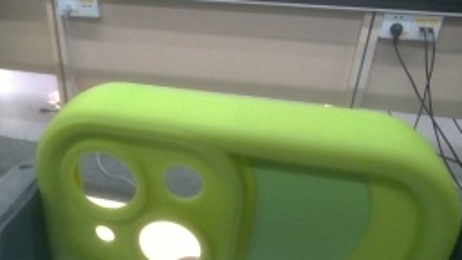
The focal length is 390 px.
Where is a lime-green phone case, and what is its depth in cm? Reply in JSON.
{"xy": [257, 255], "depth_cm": 7.5}
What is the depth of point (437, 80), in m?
1.326
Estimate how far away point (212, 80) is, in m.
1.574
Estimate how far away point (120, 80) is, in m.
1.661
